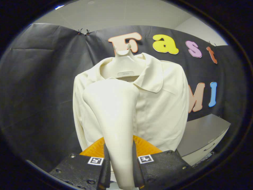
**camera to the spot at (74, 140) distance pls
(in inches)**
16.4 inches

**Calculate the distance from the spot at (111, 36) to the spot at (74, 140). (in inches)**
38.7 inches

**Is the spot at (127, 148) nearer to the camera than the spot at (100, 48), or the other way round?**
the spot at (127, 148)

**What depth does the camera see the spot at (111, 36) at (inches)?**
21.9 inches

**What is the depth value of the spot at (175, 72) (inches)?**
9.7 inches

